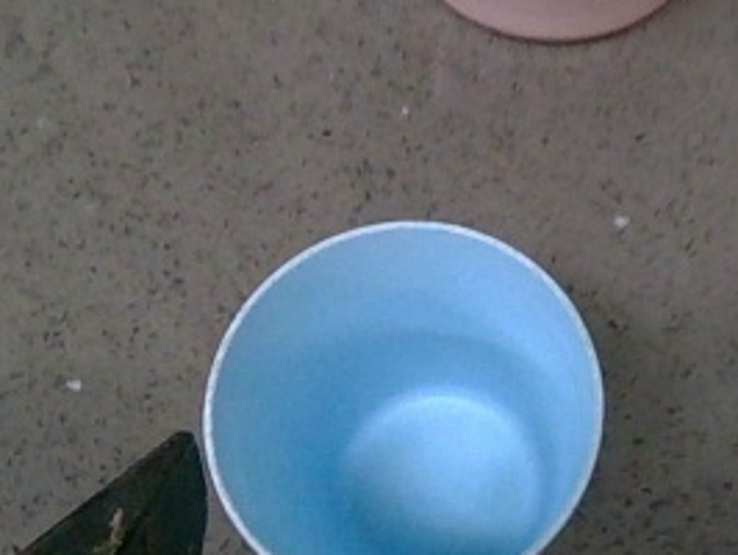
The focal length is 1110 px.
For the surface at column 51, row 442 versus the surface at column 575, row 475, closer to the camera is the surface at column 575, row 475.
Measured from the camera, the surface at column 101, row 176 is thirty-four centimetres away.
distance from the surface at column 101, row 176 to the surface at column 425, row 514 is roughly fourteen centimetres
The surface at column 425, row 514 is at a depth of twenty-eight centimetres.
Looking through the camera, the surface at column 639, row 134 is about thirty-two centimetres away.
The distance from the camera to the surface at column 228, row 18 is thirty-six centimetres.
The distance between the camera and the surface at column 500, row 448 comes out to twenty-nine centimetres.
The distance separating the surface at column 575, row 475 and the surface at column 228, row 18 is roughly twenty-one centimetres.
